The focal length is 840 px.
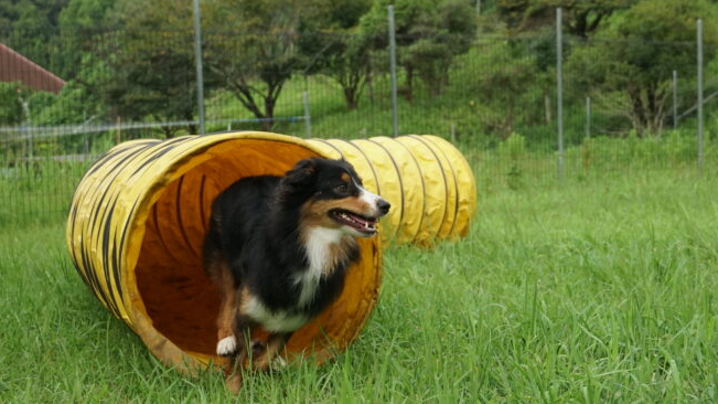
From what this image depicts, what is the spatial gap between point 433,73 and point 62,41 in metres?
5.47

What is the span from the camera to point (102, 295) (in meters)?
3.65

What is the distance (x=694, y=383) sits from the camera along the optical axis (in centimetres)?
250

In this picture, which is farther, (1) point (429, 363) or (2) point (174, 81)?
(2) point (174, 81)

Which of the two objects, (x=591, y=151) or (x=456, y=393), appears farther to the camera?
(x=591, y=151)

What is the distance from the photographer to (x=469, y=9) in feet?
71.9

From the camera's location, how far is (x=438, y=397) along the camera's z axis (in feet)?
7.91

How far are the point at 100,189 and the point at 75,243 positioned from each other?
389mm

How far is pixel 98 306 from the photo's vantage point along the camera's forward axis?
4.35m

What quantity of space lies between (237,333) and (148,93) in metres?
8.31

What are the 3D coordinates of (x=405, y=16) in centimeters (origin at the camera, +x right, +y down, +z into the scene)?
(122, -484, 2201)

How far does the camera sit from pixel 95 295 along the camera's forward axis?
4198 millimetres

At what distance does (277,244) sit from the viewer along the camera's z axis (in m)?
3.39

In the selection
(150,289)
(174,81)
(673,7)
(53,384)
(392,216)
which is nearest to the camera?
(53,384)

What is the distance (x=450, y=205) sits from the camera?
599 centimetres

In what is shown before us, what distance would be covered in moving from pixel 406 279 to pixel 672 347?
1876mm

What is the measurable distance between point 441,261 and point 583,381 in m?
2.52

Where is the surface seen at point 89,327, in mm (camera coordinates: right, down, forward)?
(-1222, 572, 3917)

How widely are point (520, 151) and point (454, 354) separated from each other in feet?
27.8

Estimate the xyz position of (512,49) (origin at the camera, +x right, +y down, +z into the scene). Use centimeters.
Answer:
(254, -253, 1384)

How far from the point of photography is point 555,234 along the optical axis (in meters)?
5.68

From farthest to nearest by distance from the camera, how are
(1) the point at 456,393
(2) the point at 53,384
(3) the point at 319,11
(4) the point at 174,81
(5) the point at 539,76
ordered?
1. (3) the point at 319,11
2. (5) the point at 539,76
3. (4) the point at 174,81
4. (2) the point at 53,384
5. (1) the point at 456,393

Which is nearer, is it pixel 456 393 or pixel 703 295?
pixel 456 393
